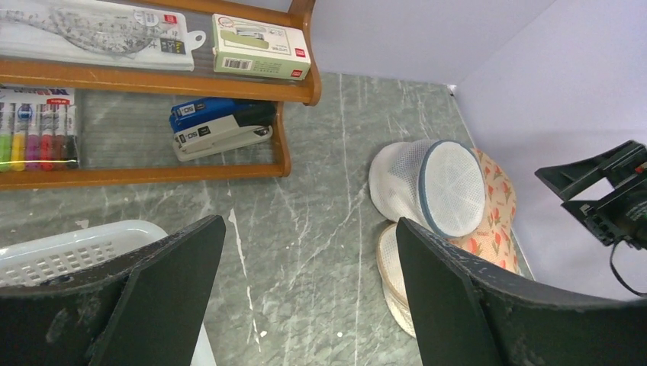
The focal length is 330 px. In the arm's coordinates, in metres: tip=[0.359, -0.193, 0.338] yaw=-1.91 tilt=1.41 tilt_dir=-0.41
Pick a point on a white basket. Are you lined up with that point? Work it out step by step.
White basket: pixel (39, 259)
Spot straight below the gripper: (208, 313)
Error right in the image ~ -0.164 m
Error up in the image ~ 0.022 m
Image right, in the arm's axes = (cos(yaw), sin(yaw)) = (cos(-1.91), sin(-1.91)) = (-0.333, -0.943)
Image up, in the arm's axes = (-sin(yaw), cos(yaw)) = (0.943, -0.333)
Move = error right * image right + error up * image up = -0.164 * (-0.333, -0.943) + 0.022 * (0.943, -0.333) = (0.075, 0.147) m
Target = tip + move = (0.359, -0.193) + (0.075, 0.147) = (0.434, -0.046) m
Distance to move = sqrt(0.075**2 + 0.147**2) = 0.165 m
Lined up (within 0.02 m)? 0.165 >= 0.02, so no
